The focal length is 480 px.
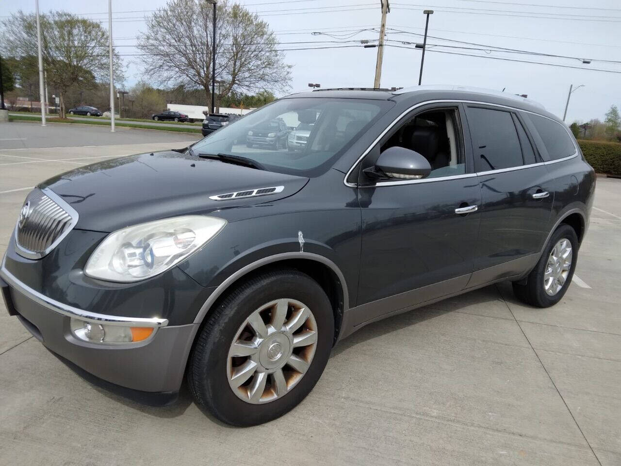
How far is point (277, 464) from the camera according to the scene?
224 centimetres

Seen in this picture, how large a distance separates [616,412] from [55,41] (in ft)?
149

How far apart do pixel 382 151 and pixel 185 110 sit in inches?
2883

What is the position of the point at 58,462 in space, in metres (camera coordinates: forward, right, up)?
(2.14, -1.12, -1.02)

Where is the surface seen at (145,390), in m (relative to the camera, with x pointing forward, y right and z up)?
(2.11, -0.72, -0.69)

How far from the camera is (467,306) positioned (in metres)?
4.44

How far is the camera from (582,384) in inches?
126

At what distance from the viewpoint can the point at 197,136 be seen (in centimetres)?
3266

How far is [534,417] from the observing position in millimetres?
2773

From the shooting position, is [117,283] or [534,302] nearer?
[117,283]

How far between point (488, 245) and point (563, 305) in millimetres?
1768

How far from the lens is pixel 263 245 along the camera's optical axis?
2.23 m

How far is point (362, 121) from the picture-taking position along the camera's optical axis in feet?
9.89

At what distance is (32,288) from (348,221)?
1.57 metres

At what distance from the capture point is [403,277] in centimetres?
301

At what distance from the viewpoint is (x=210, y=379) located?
7.17 feet

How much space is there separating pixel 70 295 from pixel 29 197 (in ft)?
3.41

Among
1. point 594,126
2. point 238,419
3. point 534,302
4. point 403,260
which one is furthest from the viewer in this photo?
point 594,126

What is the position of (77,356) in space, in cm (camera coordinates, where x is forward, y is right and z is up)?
(210, -102, -54)

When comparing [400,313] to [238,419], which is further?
[400,313]

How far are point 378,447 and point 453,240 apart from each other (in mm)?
1459

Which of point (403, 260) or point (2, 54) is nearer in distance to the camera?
point (403, 260)

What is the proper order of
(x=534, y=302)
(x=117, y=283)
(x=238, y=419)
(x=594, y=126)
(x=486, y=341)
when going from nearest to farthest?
1. (x=117, y=283)
2. (x=238, y=419)
3. (x=486, y=341)
4. (x=534, y=302)
5. (x=594, y=126)
